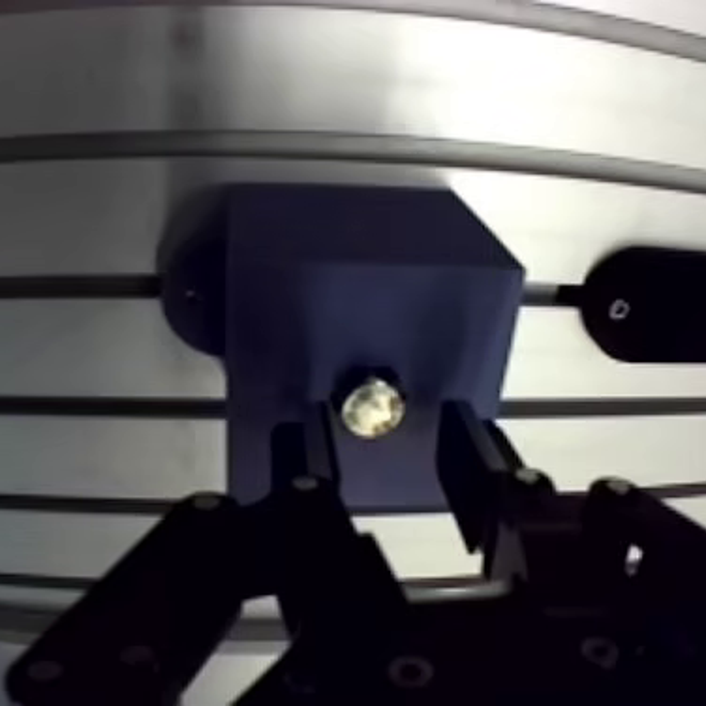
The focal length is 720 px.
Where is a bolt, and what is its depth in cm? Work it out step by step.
Location: (370, 410)
Opposite edges: (351, 431), (394, 388)
Apparent span = √((394 - 351)² + (431 - 388)²) = 61 px
Real span ≈ 1.6 cm
Distance from the camera = focal length × real span / apparent span = 720 × 1.6 / 61 = 18.9 cm
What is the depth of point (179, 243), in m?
0.238
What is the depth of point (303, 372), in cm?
18.0
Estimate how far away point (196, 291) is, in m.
0.233
